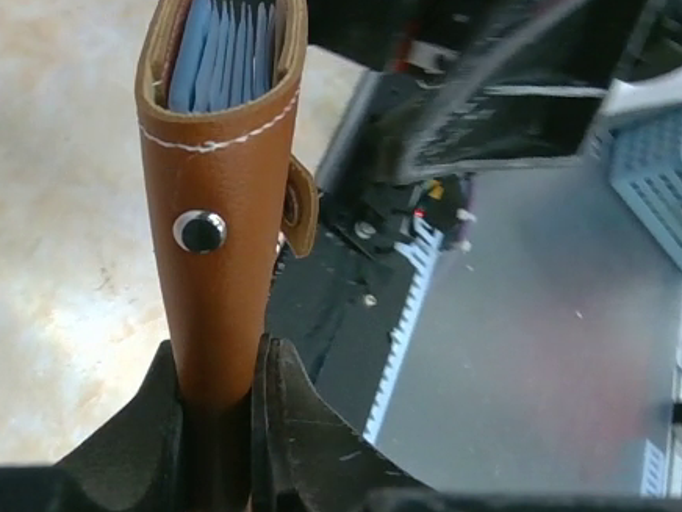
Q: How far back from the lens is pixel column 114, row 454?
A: around 0.082 meters
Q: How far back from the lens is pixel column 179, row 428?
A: around 0.101 meters
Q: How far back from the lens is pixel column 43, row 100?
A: around 0.373 meters
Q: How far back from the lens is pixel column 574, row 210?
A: around 0.756 meters
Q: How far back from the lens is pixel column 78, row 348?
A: around 0.356 meters
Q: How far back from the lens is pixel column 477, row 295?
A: around 0.608 meters
